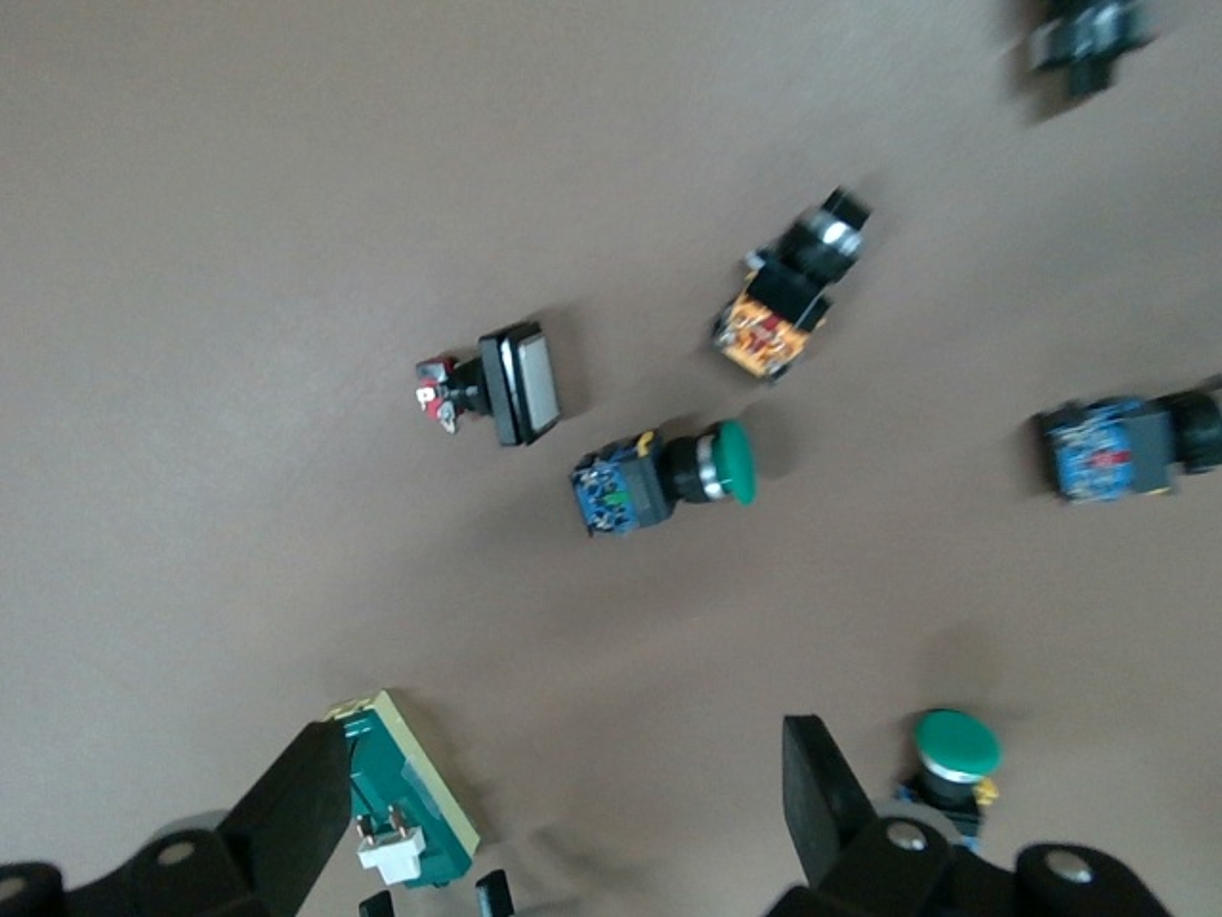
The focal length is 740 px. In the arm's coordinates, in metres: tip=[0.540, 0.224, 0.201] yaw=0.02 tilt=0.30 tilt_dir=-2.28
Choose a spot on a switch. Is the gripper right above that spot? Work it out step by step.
Switch: pixel (405, 793)
Spot straight below the gripper: (668, 463)
Error right in the image ≈ -0.147 m
Error up in the image ≈ -0.205 m
Image right, in the arm's axes = (cos(yaw), sin(yaw)) = (cos(0.02), sin(0.02)) = (1.000, 0.020)
Image up, in the arm's axes = (-sin(yaw), cos(yaw)) = (-0.020, 1.000)
Move = error right × image right + error up × image up = -0.147 × (1.000, 0.020) + (-0.205) × (-0.020, 1.000) = (-0.143, -0.208) m
New position = tip + move = (0.540, 0.224) + (-0.143, -0.208) = (0.397, 0.016) m
Distance to move = √((-0.143)² + (-0.208)²) = 0.252 m
Lined up (within 0.02 m)? 0.252 ≥ 0.02, so no
